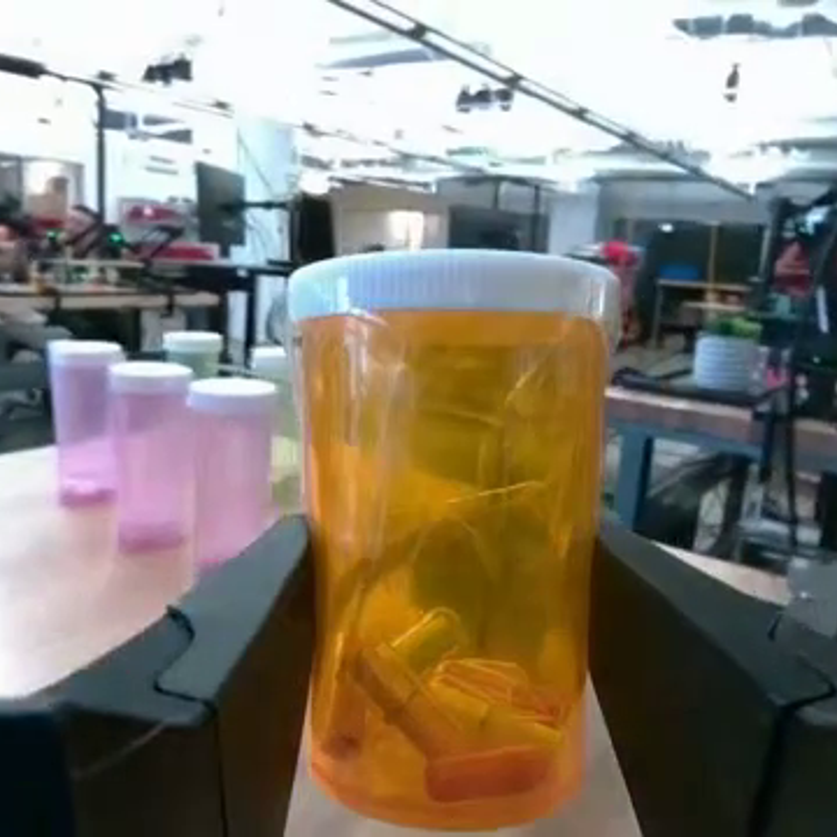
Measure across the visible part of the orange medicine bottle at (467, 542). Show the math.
Physical size ≈ 3.5 cm
Edge pixels: (317, 542), (594, 542)
Size in pixels = 594 − 317 = 277 px
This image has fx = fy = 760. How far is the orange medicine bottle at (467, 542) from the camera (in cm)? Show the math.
Depth = focal length × physical size ÷ size in pixels = 760 × 3.5 ÷ 277 = 9.6 cm
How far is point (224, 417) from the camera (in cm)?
23.1
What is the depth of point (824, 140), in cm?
482.1
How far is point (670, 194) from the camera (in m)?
5.066
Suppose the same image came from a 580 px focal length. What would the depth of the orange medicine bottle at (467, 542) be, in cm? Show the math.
Depth = focal length × physical size ÷ size in pixels = 580 × 3.5 ÷ 277 = 7.3 cm
